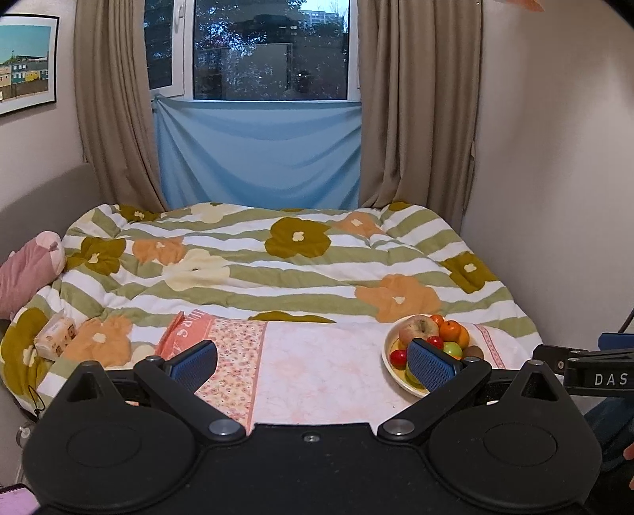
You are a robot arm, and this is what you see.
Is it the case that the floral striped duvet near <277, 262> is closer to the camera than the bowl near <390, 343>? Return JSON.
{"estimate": false}

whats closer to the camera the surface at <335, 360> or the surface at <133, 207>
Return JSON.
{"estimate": "surface at <335, 360>"}

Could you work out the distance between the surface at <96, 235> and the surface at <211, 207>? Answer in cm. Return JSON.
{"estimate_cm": 58}

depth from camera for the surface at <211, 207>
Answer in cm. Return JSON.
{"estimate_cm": 137}

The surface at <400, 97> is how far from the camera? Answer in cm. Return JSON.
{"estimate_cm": 113}

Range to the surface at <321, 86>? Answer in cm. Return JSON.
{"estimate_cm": 136}

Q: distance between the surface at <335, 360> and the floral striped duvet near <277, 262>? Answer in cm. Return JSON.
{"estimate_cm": 62}

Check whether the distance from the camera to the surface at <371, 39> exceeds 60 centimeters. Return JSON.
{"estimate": true}

